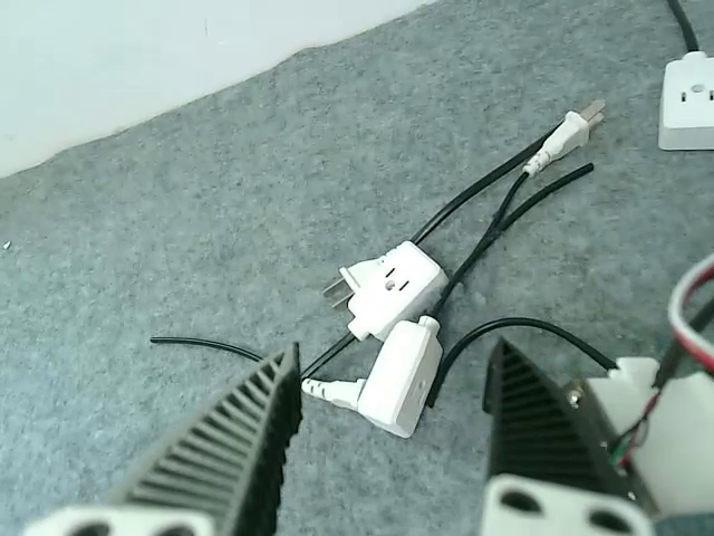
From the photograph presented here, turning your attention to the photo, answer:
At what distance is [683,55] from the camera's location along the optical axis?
0.30 m

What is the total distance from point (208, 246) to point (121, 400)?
4.56 inches

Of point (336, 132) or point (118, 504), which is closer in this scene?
point (118, 504)

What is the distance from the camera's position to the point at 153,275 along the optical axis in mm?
366

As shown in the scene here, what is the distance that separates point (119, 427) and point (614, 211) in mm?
308

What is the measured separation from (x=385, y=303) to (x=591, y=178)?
0.13m

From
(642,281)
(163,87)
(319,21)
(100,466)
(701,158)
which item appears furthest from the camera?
(163,87)

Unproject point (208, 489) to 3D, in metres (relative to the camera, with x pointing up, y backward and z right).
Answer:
(-0.035, -0.079, -0.023)

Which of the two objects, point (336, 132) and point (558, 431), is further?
point (336, 132)

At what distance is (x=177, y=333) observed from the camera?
329mm

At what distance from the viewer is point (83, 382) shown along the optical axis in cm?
33.7

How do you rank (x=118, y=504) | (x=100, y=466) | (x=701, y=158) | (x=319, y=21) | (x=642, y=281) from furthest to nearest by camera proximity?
1. (x=319, y=21)
2. (x=100, y=466)
3. (x=701, y=158)
4. (x=642, y=281)
5. (x=118, y=504)

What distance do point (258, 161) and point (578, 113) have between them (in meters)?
0.23

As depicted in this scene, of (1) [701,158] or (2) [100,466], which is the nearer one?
(1) [701,158]

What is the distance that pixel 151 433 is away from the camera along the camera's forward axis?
0.30m

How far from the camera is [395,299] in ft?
0.85

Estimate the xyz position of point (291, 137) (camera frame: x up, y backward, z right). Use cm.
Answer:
(10.1, -38.8, -4.9)

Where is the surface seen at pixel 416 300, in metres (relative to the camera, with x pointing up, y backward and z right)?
(-0.016, -0.257, 0.032)

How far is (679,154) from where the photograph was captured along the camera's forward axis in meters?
0.27

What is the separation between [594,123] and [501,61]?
93mm

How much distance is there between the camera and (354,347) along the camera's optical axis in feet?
0.91

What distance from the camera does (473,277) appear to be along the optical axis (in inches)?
10.74

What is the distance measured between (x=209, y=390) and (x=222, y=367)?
0.01m
